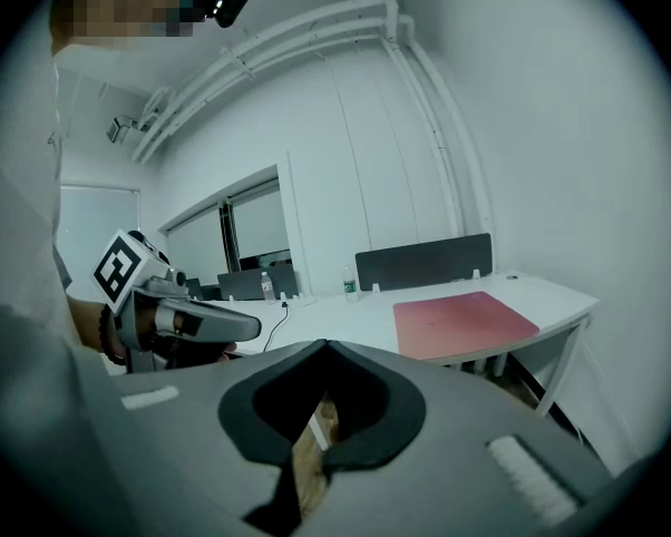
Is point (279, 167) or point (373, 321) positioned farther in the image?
point (279, 167)

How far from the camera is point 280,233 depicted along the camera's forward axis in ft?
4.591

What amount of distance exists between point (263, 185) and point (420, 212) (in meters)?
1.298

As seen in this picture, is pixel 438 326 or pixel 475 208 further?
pixel 475 208

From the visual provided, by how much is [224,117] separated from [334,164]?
142.9 cm

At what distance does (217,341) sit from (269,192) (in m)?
1.508

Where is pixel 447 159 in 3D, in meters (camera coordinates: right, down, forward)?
(0.675, -0.637, 0.791)

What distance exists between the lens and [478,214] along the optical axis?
2.638 feet

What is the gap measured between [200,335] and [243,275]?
126.8cm

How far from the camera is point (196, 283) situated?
1.461 m

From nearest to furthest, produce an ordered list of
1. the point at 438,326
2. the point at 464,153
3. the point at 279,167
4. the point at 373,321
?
the point at 438,326
the point at 373,321
the point at 464,153
the point at 279,167

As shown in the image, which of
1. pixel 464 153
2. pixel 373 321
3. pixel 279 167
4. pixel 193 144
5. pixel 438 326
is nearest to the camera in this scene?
pixel 438 326

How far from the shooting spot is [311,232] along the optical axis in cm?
114.1

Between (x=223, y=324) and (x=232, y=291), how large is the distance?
1.412 meters

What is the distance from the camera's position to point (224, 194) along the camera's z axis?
1365 mm

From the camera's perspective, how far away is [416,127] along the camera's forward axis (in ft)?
2.754

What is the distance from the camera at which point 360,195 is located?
3.350 ft

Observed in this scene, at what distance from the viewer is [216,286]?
158.4 centimetres

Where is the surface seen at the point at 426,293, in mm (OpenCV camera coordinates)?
(472, 133, 821)

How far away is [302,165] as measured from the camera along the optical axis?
42.03 inches

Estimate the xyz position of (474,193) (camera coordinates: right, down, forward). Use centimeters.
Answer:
(84.0, -44.0, 79.8)

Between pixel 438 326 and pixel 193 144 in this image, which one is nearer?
pixel 438 326

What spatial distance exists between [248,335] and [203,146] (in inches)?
88.17
